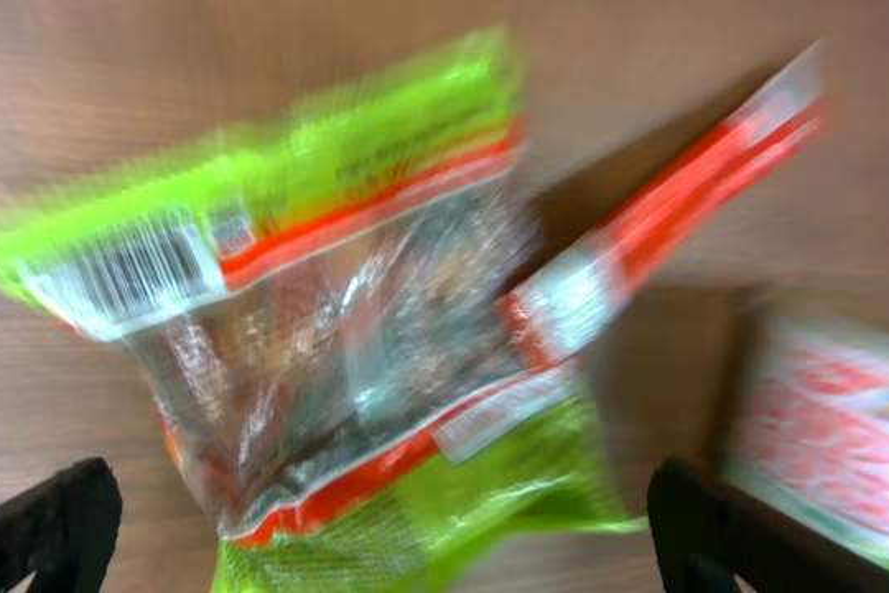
Operator: To point the jaws dead-on at the barcode label seen at 139,277, how much should they move horizontally and vertically in the end effector's frame?
Robot: 5.5 centimeters left; 2.4 centimeters up
Operator: What's the approach-axis offset to the barcode label seen at 139,277 from the fingertips?
Robot: 3.9 centimeters
